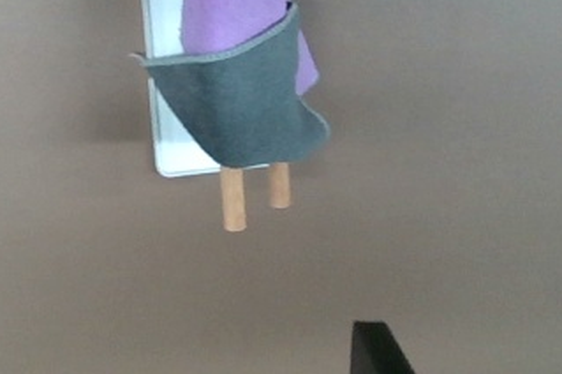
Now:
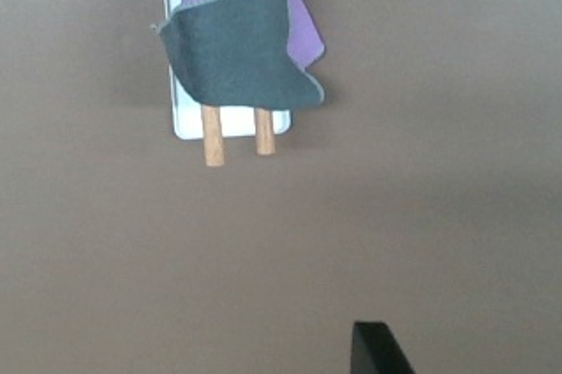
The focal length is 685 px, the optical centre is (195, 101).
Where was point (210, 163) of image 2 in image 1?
[229, 227]
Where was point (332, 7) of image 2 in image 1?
[325, 30]
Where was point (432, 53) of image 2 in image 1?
[423, 75]
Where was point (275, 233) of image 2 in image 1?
[263, 266]
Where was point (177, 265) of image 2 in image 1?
[159, 308]
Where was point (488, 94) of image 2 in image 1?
[474, 114]
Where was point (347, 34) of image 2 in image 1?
[340, 57]
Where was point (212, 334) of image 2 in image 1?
[197, 373]
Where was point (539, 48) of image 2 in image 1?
[522, 67]
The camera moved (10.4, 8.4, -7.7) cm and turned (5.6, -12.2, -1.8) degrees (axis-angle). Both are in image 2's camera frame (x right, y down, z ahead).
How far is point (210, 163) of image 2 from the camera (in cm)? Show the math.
In image 1: (229, 227)
Lens distortion: small
With the camera's turn undone = (229, 227) rotated by (-5.6, 12.2, 1.8) degrees = (376, 307)
Shift in x = 376 - 210 = 166 px
Pixels from centre = 376 - 195 = 181 px
Depth = (focal length * move right - pixels from centre * move ahead) / shift = (685 * 10.4 - 181 * (-7.7)) / 166 = (7124 - (-1393.7)) / 166 = 8517.7 / 166 = 51.3 cm
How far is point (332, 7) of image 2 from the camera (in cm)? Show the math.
In image 1: (325, 30)
Lens distortion: small
With the camera's turn undone = (325, 30) rotated by (-5.6, 12.2, 1.8) degrees = (485, 102)
Shift in x = 485 - 332 = 153 px
Pixels from centre = 485 - 195 = 290 px
Depth = (focal length * move right - pixels from centre * move ahead) / shift = (685 * 10.4 - 290 * (-7.7)) / 153 = (7124 - (-2233)) / 153 = 9357 / 153 = 61.2 cm
